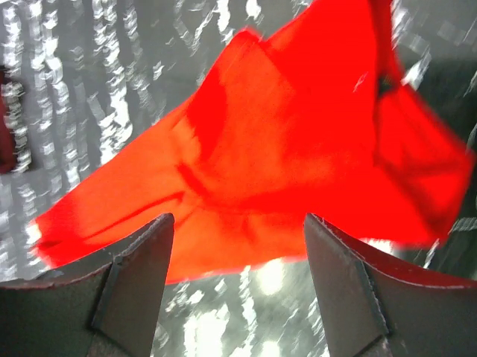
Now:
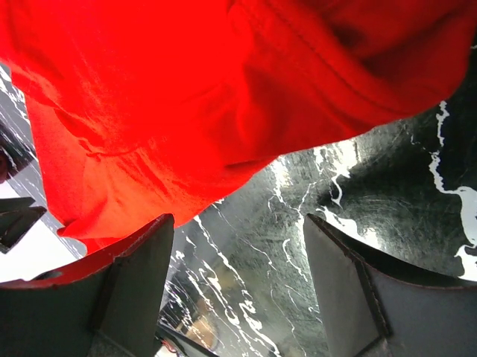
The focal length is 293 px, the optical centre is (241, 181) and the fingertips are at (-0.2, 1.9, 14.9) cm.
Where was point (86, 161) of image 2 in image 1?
[163, 202]
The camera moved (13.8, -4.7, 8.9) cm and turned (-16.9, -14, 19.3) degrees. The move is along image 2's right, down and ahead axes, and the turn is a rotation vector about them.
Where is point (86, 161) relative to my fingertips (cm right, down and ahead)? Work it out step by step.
In image 1: (163, 202)
Lens distortion: small
Corrected for the turn = (163, 202) rotated by (16.9, 14, -19.3) degrees = (232, 129)
Shift in x = 232 - 86 = 146 px
Pixels from centre = 232 - 241 = -9 px
Depth = (focal length · move right - pixels from centre · move ahead) / shift = (293 · 13.8 - (-9) · 8.9) / 146 = (4043.4 - (-80.1)) / 146 = 4123.5 / 146 = 28.2 cm
Right of the camera ≈ -15.1 cm
Down from the camera ≈ -1.9 cm
Offset = (right, down, depth) - fingertips = (-15.1, -1.9, 28.2) - (-0.2, 1.9, 14.9) = (-14.9, -3.8, 13.3) cm
Between the fingers? no
